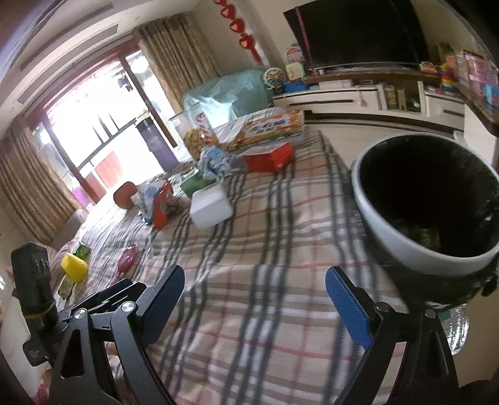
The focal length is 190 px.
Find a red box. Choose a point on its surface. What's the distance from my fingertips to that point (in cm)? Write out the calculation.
Where the fingertips would meet: pixel (254, 267), depth ≈ 12.9 cm
Red box: pixel (267, 158), depth ≈ 26.4 cm
Ahead = object depth - fingertip depth = 26.4 - 12.9 = 13.5 cm
Right of the fingertips ≈ 2.0 cm
Down from the fingertips ≈ -11.6 cm
Total distance = sqrt(ahead^2 + right^2 + down^2) = sqrt(13.5^2 + 2.0^2 + (-11.6)^2) = 17.9 cm
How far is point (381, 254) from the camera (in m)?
0.12
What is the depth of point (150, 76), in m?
2.00
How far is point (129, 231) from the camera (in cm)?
36.5
